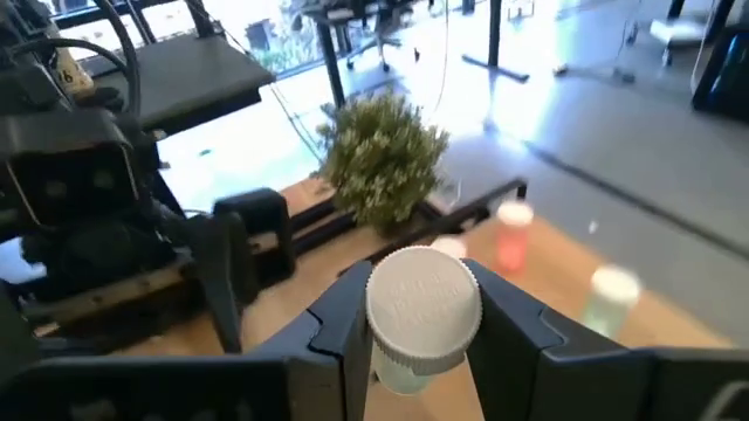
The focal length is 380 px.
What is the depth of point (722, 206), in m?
1.644
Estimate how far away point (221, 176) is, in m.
2.410
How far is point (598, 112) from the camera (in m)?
2.339
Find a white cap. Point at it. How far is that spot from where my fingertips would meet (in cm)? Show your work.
Where the fingertips would meet: pixel (419, 274), depth ≈ 10.9 cm
White cap: pixel (423, 285), depth ≈ 8.7 cm
Ahead = object depth − fingertip depth = 8.7 − 10.9 = -2.2 cm
Right of the fingertips ≈ -0.1 cm
Down from the fingertips ≈ -0.1 cm
Distance = √(ahead² + right² + down²) = √((-2.2)² + (-0.1)² + (-0.1)²) = 2.2 cm
